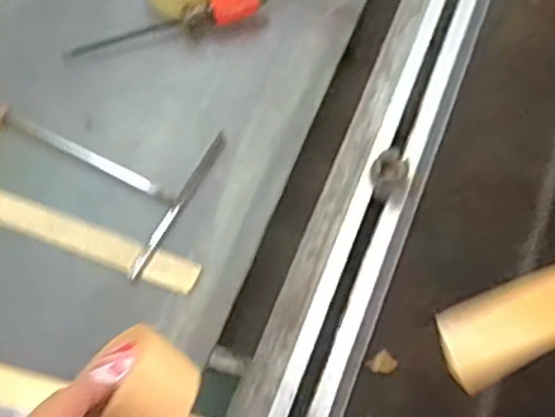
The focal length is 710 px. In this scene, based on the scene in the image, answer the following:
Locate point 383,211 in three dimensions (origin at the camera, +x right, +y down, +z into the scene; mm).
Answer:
(106, 4, 731)

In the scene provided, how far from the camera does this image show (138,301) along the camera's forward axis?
0.699 metres

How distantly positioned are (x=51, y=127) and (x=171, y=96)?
0.139 metres

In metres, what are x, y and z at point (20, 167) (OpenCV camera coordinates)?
(-0.286, -0.045, 0.776)

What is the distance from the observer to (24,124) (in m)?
0.789

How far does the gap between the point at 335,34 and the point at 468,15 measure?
0.153 m

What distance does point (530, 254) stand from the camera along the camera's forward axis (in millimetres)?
1655

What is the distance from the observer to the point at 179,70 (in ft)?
2.705

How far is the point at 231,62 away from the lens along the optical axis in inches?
32.94

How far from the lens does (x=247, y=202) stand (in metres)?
0.765

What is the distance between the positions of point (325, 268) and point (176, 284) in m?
0.151

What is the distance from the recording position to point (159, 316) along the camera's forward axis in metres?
0.695

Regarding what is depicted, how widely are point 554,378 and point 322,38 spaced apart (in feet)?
2.791

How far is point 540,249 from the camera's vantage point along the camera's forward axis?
164.4 cm

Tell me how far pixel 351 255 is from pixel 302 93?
223 mm

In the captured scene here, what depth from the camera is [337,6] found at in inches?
34.71

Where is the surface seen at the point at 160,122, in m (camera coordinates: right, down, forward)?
(-0.132, -0.095, 0.792)
